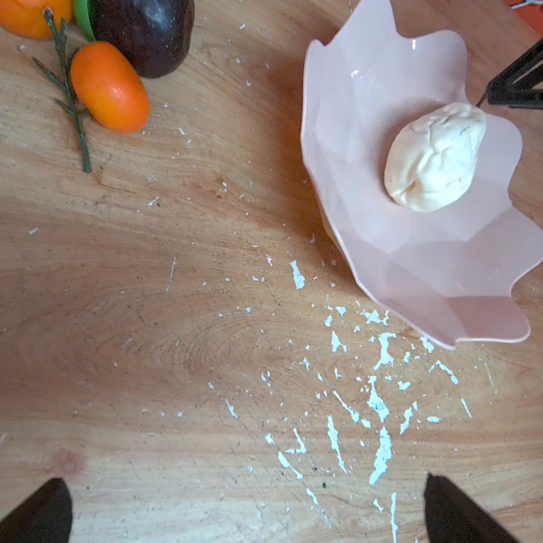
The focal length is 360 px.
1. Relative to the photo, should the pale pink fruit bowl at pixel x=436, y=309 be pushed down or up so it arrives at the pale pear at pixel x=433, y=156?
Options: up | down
up
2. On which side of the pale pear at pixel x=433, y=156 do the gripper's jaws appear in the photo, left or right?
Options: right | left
left
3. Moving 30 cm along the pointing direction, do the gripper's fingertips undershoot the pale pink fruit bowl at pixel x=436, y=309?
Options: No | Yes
No
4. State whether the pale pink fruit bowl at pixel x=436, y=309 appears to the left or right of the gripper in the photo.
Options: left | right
right
